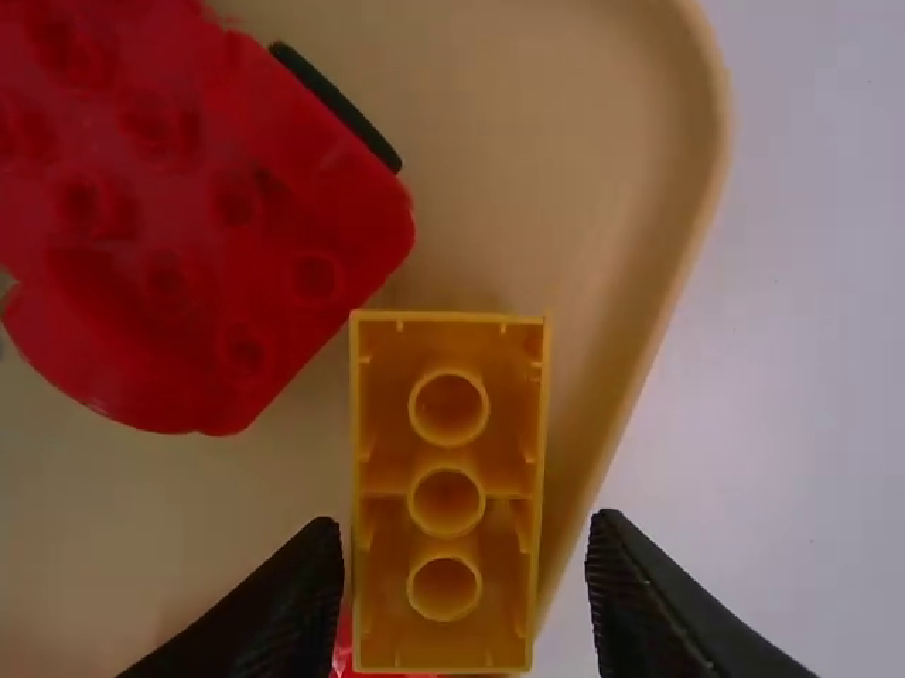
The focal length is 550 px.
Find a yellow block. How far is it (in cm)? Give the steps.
Position in the image: (450, 387)
Edge pixels: (353, 491), (540, 494)
Size in pixels = √((540 - 353)² + (494 - 491)²) = 187 px
Physical size ≈ 3.1 cm
Distance from the camera = focal length · physical size / size in pixels = 550 · 3.1 / 187 = 9.1 cm
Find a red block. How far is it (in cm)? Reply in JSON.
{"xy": [200, 225], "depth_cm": 8.2}
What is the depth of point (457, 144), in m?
0.105
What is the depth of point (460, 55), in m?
0.102
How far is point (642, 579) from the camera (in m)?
0.069
